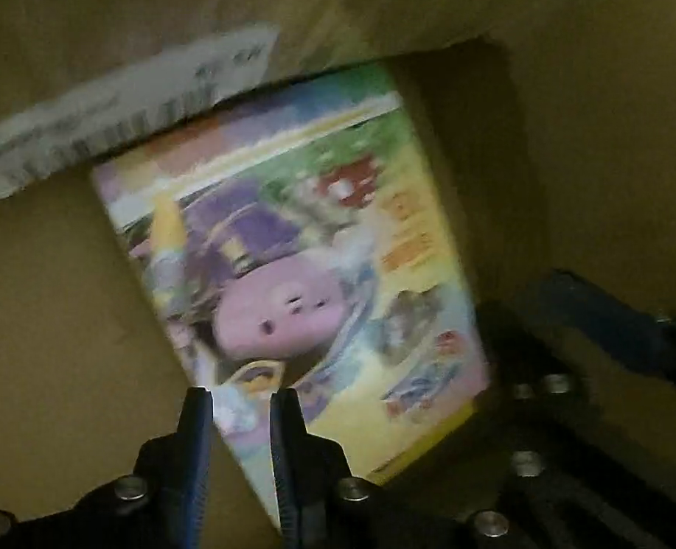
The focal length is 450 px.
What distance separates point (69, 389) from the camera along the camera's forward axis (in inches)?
6.19

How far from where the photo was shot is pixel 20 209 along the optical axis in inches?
5.56

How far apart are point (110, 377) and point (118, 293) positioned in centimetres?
3.6

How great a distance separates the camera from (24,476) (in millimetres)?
150

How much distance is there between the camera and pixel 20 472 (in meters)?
0.149

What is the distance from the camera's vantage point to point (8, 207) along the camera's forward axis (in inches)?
5.46

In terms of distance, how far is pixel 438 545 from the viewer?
0.209 feet

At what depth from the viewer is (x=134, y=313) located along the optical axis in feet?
0.540

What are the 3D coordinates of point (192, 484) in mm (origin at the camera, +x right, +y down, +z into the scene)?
(-26, 40, 76)

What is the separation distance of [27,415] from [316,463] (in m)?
0.140

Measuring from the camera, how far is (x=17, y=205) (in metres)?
0.140

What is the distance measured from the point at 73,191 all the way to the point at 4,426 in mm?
105

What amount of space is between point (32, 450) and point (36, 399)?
0.025 meters

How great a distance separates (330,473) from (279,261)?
8.7 centimetres

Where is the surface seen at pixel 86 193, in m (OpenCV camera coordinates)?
(-0.093, -0.032, 0.150)

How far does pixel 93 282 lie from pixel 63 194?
0.121ft

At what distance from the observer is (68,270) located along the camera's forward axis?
15.2 centimetres

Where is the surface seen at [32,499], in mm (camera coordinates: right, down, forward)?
(-133, 104, 152)
